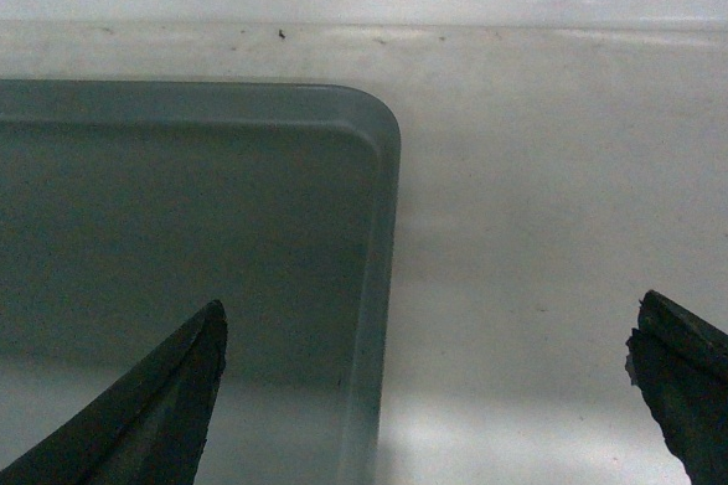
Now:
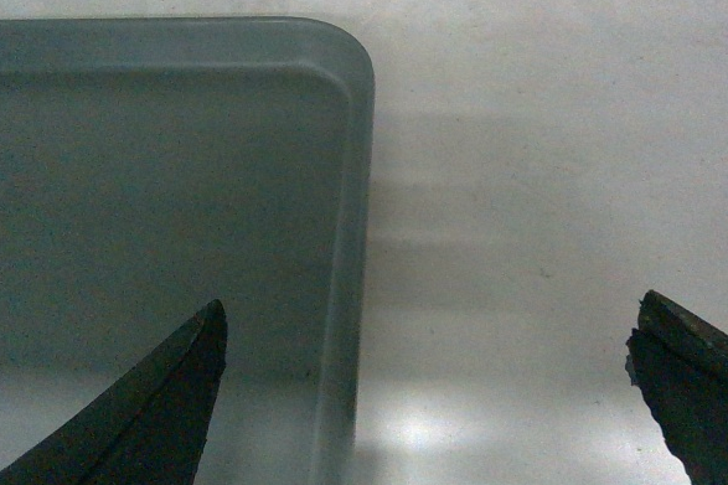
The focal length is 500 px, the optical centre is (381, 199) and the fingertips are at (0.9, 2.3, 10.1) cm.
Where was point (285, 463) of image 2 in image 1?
[315, 458]
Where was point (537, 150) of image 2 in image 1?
[537, 203]
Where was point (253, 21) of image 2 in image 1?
[298, 87]
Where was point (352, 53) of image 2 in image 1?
[382, 117]
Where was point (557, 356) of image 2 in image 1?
[549, 378]
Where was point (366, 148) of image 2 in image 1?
[392, 198]
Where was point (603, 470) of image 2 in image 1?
[585, 475]
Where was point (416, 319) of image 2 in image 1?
[428, 345]
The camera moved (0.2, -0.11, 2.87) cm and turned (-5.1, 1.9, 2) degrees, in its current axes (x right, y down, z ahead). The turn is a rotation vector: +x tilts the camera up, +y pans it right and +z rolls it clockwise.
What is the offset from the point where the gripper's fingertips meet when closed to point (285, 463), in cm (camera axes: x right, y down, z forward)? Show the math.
Match in image 1: (315, 458)
Lens distortion: small
With the camera's turn undone = (315, 458) rotated by (5.1, -1.9, -2) degrees = (309, 407)
Shift in y = 407 - 463 = -56 px
Pixels from centre = 407 - 199 = 208 px
Depth = (focal length × move down - pixels from centre × move ahead) / shift = (500 × (-0.11) - 208 × 2.87) / (-56) = (-55 - 596.96) / (-56) = -651.96 / (-56) = 11.6 cm
Right of the camera = (x - centre x) × depth / focal length = (285 - 381) × 11.6 / 500 = -2.2 cm
Down from the camera = (y - centre y) × depth / focal length = (463 - 199) × 11.6 / 500 = 6.1 cm
Offset = (right, down, depth) - fingertips = (-2.2, 6.1, 11.6) - (0.9, 2.3, 10.1) = (-3.1, 3.8, 1.5) cm
Would closing now pinch that exact spot? no
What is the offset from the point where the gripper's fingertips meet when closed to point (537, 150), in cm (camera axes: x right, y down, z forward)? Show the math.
Match in image 1: (537, 203)
Lens distortion: small
With the camera's turn undone = (537, 203) rotated by (5.1, -1.9, -2) degrees = (519, 153)
Shift in x = 519 - 537 = -18 px
Pixels from centre = 519 - 381 = 138 px
Depth = (focal length × move right - pixels from centre × move ahead) / shift = (500 × 0.2 - 138 × 2.87) / (-18) = (100 - 396.06) / (-18) = -296.06 / (-18) = 16.4 cm
Right of the camera = (x - centre x) × depth / focal length = (537 - 381) × 16.4 / 500 = 5.1 cm
Down from the camera = (y - centre y) × depth / focal length = (150 - 199) × 16.4 / 500 = -1.6 cm
Offset = (right, down, depth) - fingertips = (5.1, -1.6, 16.4) - (0.9, 2.3, 10.1) = (4.2, -3.9, 6.3) cm
Would closing now pinch that exact spot? no
